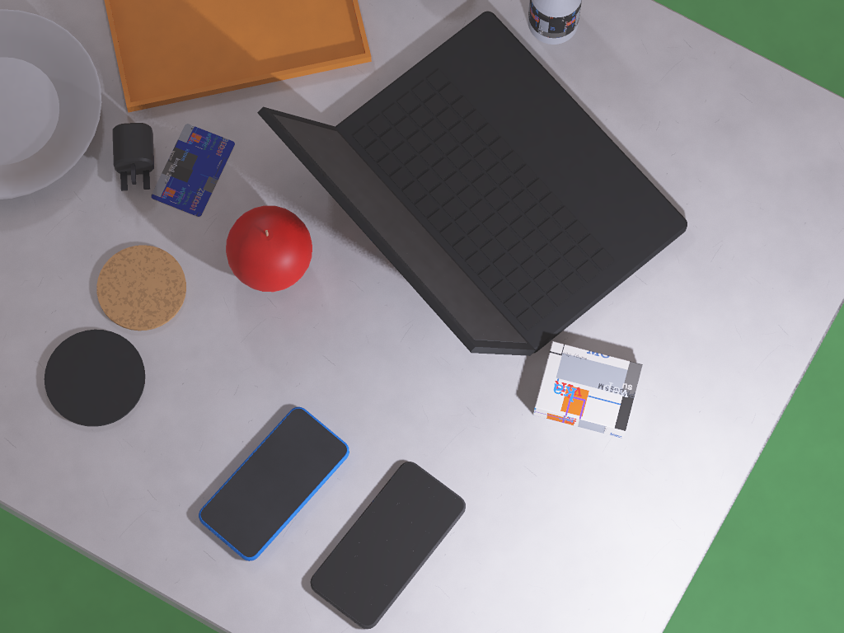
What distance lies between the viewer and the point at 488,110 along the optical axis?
256.5cm

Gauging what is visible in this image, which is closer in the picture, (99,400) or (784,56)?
(99,400)

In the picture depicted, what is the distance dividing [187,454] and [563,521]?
0.361 meters

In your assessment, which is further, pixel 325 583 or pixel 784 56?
pixel 784 56

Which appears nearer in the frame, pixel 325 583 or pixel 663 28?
pixel 325 583

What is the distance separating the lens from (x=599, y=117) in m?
2.576

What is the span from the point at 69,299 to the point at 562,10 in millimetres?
555

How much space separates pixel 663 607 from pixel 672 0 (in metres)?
1.216

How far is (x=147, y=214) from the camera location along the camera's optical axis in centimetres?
254.2

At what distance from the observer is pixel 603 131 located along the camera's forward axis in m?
2.561

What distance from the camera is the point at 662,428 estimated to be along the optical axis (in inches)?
97.41

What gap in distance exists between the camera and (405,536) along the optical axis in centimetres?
243.1

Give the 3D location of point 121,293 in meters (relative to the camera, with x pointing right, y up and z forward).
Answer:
(-0.290, 0.022, 2.511)

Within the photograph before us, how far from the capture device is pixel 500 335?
95.17 inches

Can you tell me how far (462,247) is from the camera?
251.8 cm

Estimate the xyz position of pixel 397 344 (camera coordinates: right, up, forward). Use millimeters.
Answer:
(-23, -27, 2500)

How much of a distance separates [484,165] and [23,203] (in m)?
0.453

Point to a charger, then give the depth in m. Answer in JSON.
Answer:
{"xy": [133, 152], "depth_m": 2.520}
